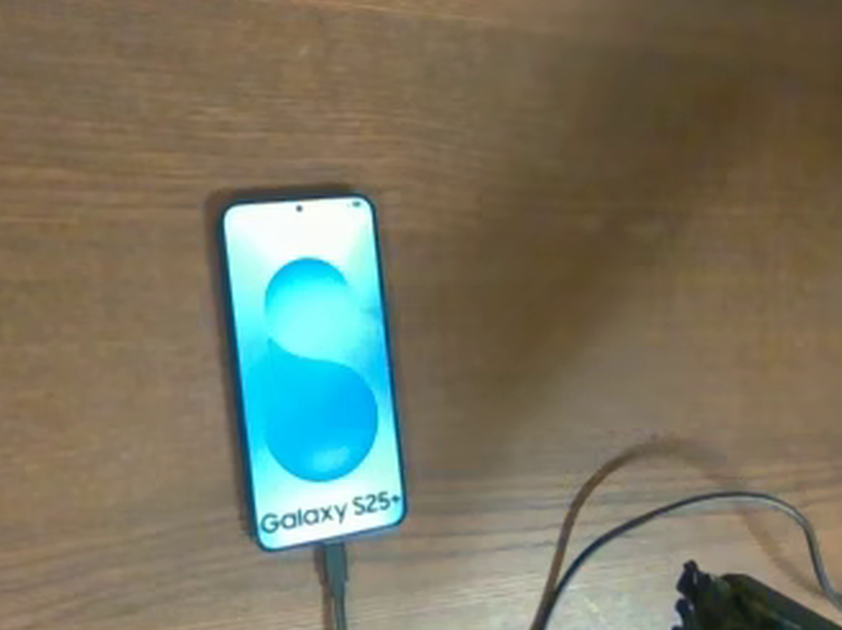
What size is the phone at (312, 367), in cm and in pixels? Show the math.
Actual span ≈ 15.7 cm
Endpoints: (294, 199), (331, 539)
Span in the image = sqrt((331 - 294)^2 + (539 - 199)^2) = 342 px
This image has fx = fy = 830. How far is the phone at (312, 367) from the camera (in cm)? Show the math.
Depth = focal length * actual span / span in the image = 830 * 15.7 / 342 = 38.1 cm
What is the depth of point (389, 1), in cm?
41.3
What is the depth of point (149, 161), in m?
0.368
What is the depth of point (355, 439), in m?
0.387
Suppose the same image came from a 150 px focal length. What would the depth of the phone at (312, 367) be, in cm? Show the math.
Depth = focal length * actual span / span in the image = 150 * 15.7 / 342 = 6.9 cm
